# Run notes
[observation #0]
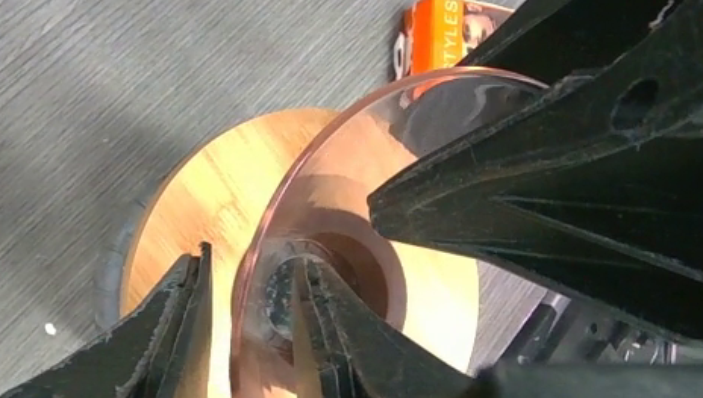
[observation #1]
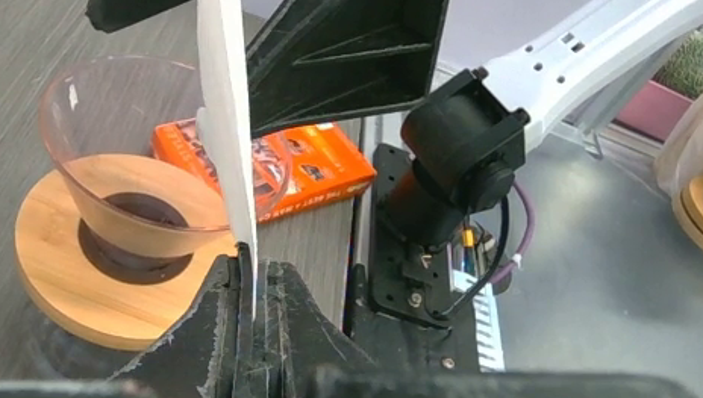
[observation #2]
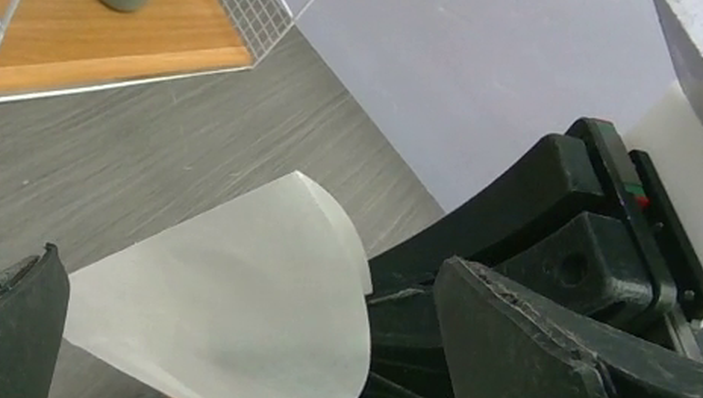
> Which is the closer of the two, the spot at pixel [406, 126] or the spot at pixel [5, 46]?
spot at pixel [5, 46]
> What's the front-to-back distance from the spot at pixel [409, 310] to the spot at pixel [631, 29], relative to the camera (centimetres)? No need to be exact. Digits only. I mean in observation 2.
46
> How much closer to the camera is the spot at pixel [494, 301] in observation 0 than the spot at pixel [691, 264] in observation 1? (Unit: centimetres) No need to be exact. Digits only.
37
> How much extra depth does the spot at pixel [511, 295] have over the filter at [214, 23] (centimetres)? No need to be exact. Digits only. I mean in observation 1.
48
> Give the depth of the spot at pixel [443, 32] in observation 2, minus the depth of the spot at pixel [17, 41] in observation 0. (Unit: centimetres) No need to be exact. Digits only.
47
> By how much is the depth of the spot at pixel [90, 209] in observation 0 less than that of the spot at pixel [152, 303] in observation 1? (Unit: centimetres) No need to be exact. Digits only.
4
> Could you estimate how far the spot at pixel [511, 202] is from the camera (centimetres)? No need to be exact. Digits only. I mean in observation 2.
18
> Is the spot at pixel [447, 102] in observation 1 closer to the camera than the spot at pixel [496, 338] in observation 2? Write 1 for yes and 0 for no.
0
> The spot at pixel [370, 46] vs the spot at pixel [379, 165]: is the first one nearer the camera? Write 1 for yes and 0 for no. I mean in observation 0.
0
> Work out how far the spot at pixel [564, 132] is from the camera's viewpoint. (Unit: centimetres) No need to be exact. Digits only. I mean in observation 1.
84
